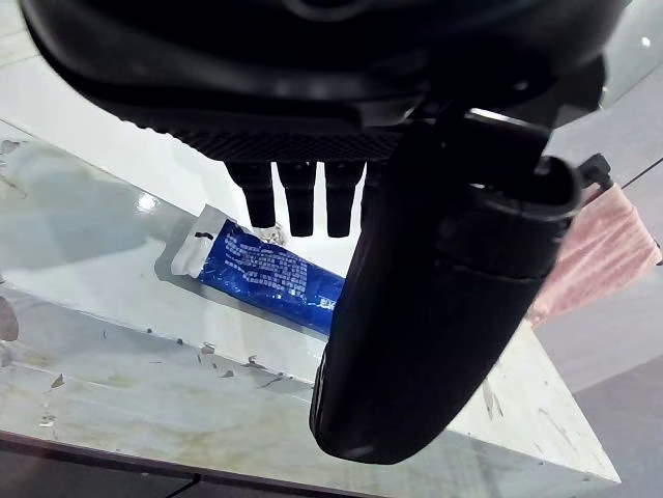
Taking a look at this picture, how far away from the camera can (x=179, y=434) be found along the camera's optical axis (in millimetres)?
186

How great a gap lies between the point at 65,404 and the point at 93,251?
85 mm

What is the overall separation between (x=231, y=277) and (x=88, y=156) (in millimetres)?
102

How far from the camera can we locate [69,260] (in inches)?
4.90

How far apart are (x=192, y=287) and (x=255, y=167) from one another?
0.076m

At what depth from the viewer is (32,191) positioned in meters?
0.131

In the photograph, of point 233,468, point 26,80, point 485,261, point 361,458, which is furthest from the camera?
point 233,468

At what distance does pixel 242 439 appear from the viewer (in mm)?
197

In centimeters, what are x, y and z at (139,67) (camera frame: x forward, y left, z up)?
(4.3, 2.9, 2.7)

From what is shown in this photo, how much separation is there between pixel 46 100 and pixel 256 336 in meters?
0.173

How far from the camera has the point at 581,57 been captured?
0.042 m

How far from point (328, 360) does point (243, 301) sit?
0.349 ft

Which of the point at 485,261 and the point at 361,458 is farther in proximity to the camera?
the point at 361,458

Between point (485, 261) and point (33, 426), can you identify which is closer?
point (485, 261)

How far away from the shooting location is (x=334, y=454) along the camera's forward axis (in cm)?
7.5

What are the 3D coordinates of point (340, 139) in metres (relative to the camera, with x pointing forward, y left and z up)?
(0.063, 0.001, 0.025)

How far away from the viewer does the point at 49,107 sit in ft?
0.548

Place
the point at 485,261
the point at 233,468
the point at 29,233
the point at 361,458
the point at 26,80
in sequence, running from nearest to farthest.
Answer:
the point at 485,261
the point at 361,458
the point at 29,233
the point at 26,80
the point at 233,468

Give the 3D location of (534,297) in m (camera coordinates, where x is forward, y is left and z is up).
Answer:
(0.046, -0.027, -0.005)

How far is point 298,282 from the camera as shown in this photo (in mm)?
175

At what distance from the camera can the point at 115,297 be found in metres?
0.127

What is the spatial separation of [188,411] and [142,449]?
0.205 feet

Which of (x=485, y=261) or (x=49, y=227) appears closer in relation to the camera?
(x=485, y=261)
